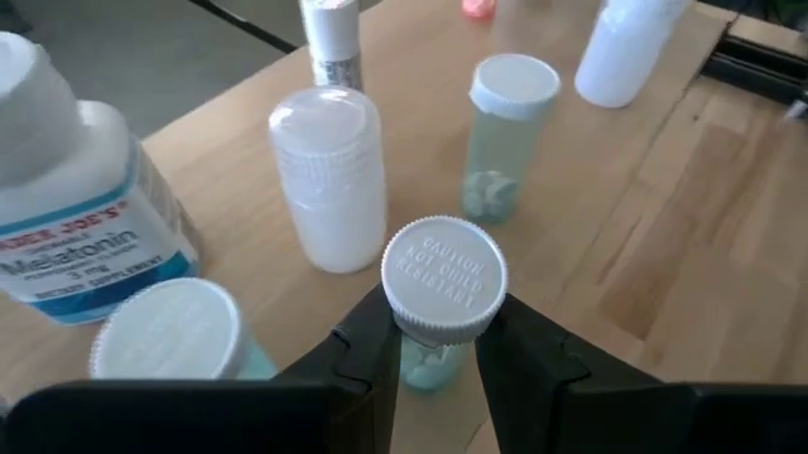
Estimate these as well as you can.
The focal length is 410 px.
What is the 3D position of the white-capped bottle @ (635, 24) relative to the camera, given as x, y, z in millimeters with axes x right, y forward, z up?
[104, 184, 94]
